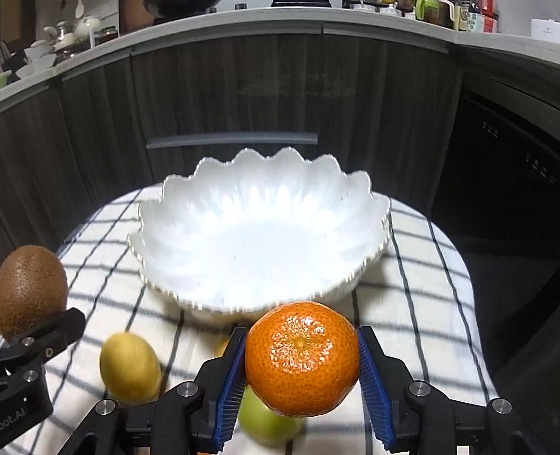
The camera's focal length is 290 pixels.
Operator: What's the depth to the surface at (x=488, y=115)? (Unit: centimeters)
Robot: 50.5 centimeters
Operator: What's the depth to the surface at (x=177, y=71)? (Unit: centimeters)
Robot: 75.3 centimeters
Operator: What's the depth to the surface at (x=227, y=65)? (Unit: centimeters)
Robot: 73.7 centimeters
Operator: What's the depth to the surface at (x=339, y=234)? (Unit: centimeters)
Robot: 34.7 centimeters
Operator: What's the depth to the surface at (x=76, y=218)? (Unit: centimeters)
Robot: 101.2 centimeters
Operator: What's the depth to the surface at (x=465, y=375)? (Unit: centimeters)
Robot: 19.8 centimeters
